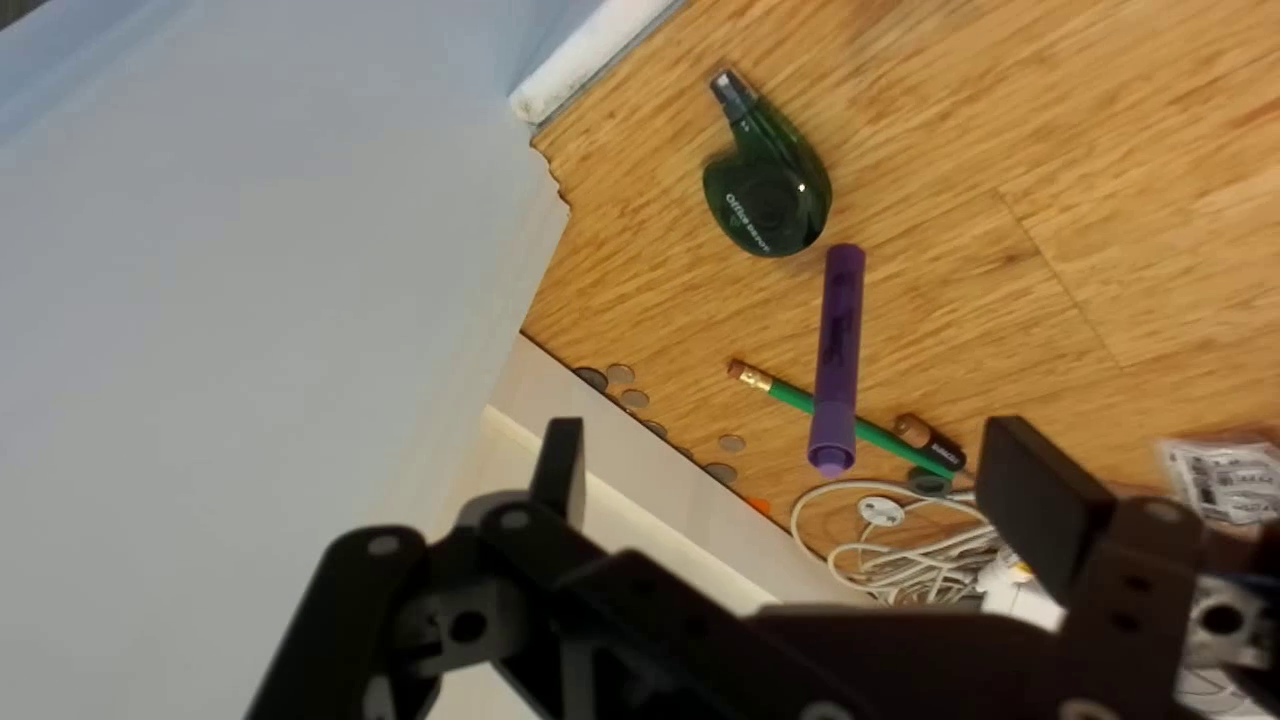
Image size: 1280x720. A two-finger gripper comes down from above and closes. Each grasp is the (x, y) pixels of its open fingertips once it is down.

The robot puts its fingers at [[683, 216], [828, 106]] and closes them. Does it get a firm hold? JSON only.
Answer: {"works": true}

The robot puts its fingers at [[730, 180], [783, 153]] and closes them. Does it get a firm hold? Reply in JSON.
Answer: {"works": false, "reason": "too_narrow"}

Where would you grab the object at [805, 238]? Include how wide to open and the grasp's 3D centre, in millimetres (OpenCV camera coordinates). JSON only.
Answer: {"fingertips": [[693, 205], [813, 120]], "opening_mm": 67, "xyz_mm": [45, -86, 316]}

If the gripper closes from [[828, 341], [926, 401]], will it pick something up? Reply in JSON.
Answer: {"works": false, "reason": "misses"}

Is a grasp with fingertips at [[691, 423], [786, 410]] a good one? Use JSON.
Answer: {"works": false, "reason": "misses"}

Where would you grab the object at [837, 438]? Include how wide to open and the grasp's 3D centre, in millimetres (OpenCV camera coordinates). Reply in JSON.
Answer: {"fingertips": [[799, 377], [866, 424]], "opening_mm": 37, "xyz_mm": [74, 14, 288]}

